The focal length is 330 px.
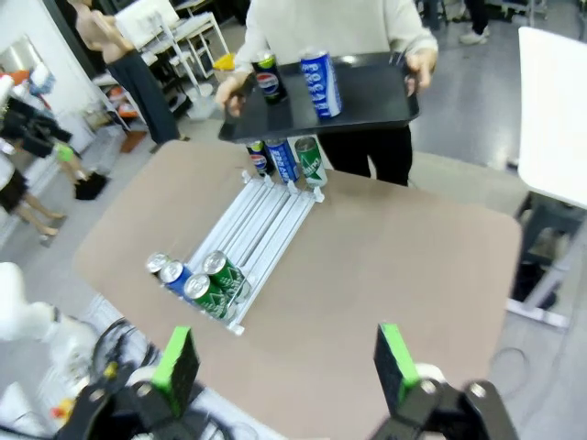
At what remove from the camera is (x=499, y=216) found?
63.4 cm

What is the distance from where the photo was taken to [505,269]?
56.6cm

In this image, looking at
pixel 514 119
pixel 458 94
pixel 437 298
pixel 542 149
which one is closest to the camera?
pixel 437 298

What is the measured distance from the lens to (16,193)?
221.8 cm

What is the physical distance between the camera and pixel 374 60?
28.46 inches

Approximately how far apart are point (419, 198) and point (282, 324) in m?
0.41

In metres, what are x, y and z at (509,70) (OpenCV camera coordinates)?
(1.972, -1.432, 2.352)

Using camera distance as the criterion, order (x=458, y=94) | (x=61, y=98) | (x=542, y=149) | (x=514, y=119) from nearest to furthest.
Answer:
(x=542, y=149) < (x=514, y=119) < (x=458, y=94) < (x=61, y=98)

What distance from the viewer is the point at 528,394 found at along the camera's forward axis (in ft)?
3.54

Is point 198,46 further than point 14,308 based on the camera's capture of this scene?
Yes

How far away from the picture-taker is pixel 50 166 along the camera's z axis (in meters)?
3.59

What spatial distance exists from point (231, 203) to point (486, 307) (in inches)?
25.91

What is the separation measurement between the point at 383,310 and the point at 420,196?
28.3cm

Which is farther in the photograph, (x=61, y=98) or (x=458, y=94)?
(x=61, y=98)

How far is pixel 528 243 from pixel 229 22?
16.989ft

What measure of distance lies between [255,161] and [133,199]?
0.48 m

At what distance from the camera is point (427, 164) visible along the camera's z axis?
1949 millimetres

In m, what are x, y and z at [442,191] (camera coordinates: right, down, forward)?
(0.866, -0.206, 1.804)

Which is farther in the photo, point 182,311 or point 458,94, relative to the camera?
point 458,94

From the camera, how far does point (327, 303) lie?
0.64m

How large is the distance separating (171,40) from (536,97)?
2.82m

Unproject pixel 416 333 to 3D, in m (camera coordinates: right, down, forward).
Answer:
(0.222, 0.193, 0.554)

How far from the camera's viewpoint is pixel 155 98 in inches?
93.08
